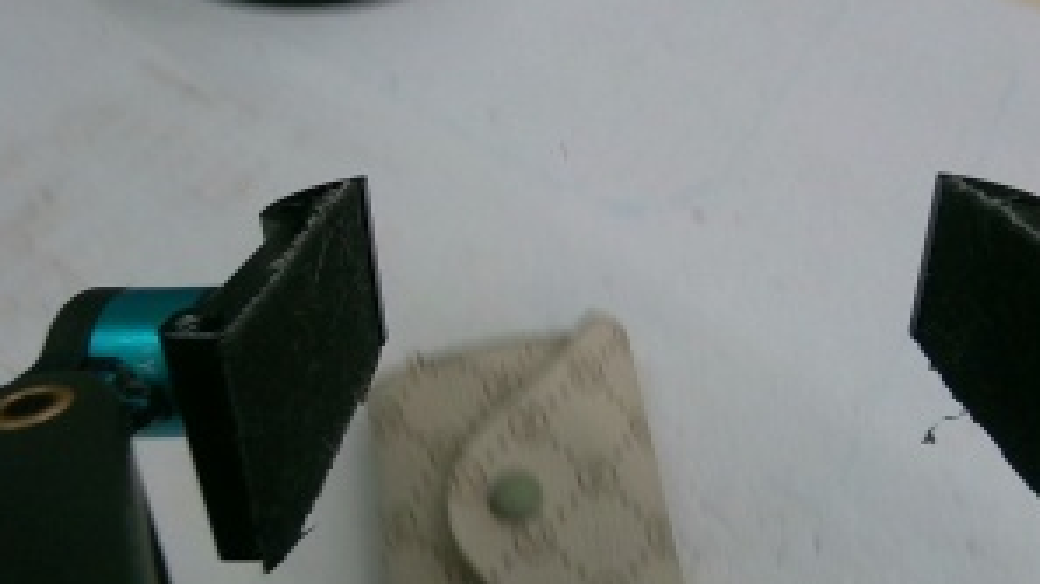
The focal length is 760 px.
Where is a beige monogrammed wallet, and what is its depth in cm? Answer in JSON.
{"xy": [534, 571], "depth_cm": 14.5}
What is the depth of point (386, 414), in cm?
17.1
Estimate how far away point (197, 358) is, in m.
0.07
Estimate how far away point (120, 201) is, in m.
0.23
